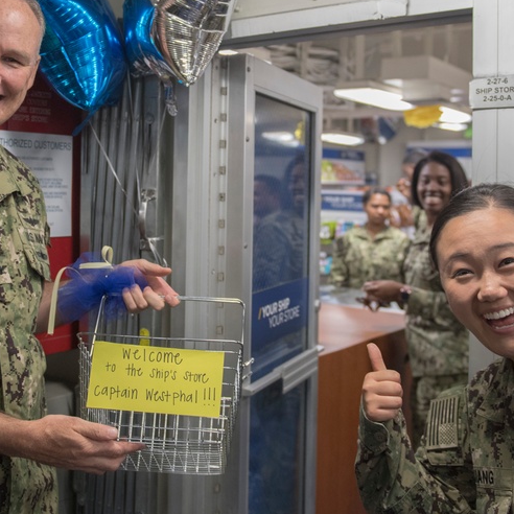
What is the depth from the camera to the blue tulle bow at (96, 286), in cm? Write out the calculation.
Edges: (60, 286), (145, 286)
Real size across the view ~ 20.9 cm
Size in pixels = 145 - 60 = 85 px
Focal length ~ 700 px
Depth = focal length * real size / size in pixels = 700 * 20.9 / 85 = 172.1 cm
